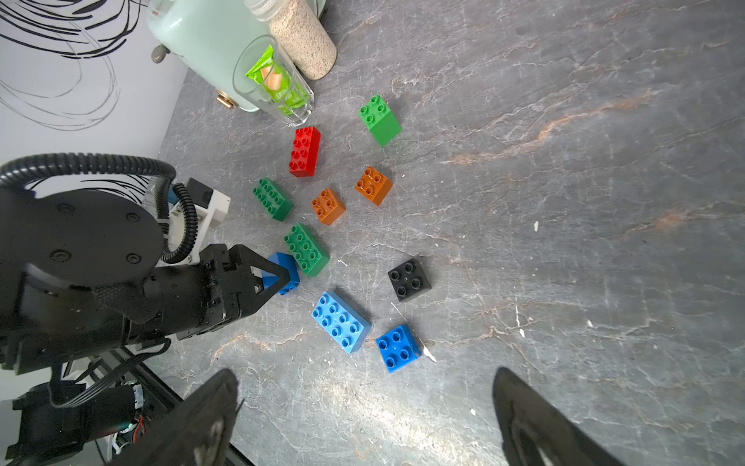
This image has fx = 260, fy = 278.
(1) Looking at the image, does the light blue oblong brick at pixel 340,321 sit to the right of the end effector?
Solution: No.
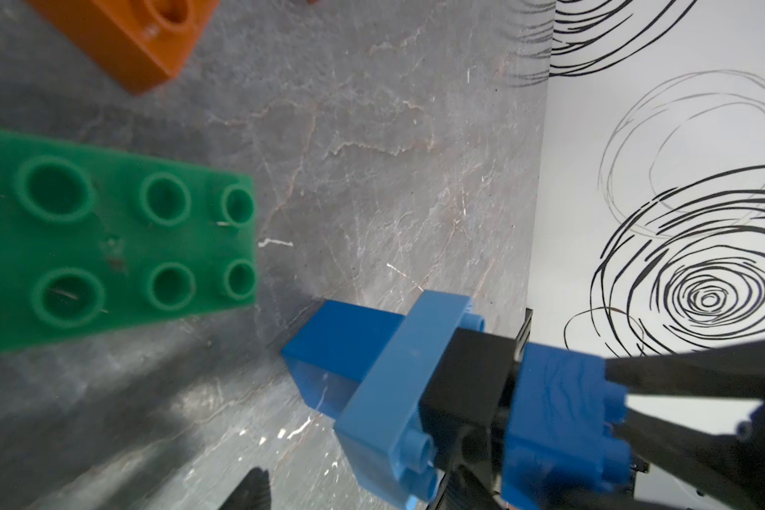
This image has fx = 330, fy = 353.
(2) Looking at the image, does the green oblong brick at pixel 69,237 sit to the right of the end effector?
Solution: No.
